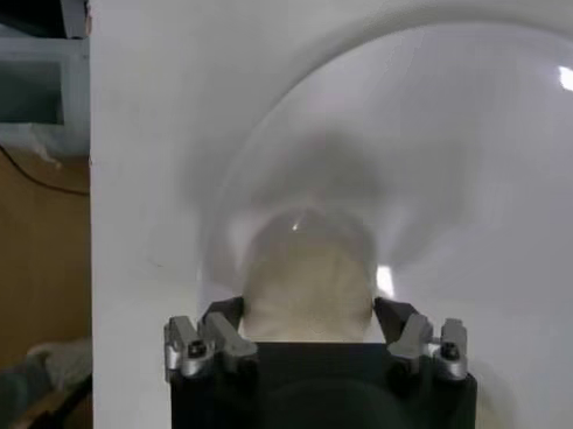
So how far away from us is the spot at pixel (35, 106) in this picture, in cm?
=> 79.5 centimeters
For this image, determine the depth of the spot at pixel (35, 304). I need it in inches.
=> 41.2 inches
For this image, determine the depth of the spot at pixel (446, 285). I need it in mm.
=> 251 millimeters
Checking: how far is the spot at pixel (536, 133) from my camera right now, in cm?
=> 23.7 centimeters
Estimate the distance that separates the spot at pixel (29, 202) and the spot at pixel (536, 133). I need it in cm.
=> 114.8 centimeters
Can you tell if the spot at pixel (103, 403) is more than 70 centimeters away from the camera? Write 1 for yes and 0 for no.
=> 0
